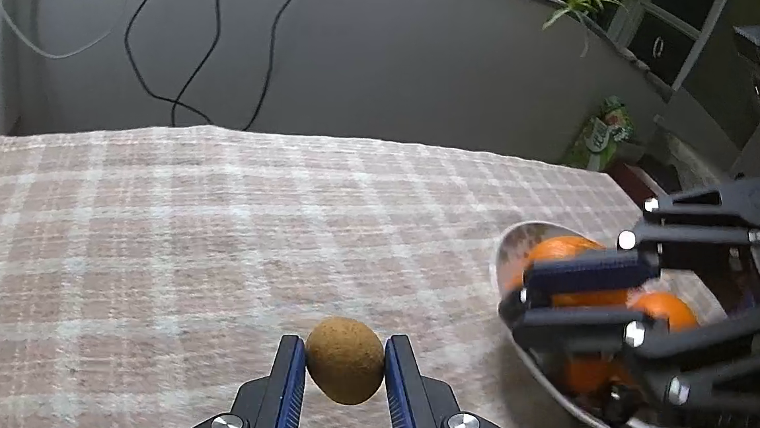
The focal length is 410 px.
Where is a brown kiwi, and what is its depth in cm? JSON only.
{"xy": [343, 360], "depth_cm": 11.6}
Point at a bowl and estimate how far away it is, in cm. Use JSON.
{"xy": [505, 253], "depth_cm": 24.4}
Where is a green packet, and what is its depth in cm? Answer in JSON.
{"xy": [607, 133], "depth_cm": 83.9}
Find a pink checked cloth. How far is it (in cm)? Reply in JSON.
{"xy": [121, 266], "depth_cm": 18.8}
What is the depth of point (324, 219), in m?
0.261
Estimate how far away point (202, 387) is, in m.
0.160
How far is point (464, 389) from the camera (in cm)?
19.8
